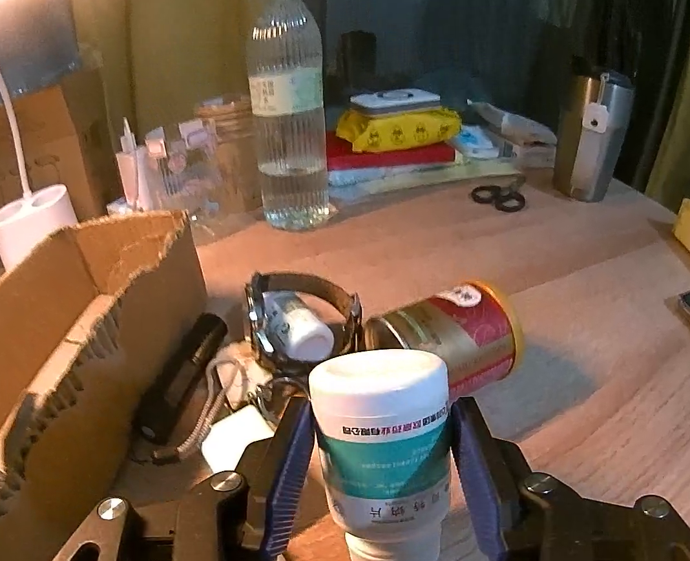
> What is the depth value of point (x=219, y=54)? A rough figure will do.
approx. 401 mm
> What is the depth value of point (x=513, y=331)? A rough figure will do.
approx. 177 mm
> What is the depth value of point (x=168, y=296)? A rough figure will do.
approx. 220 mm
> What is the depth value of point (x=384, y=543)? A rough figure will do.
approx. 98 mm
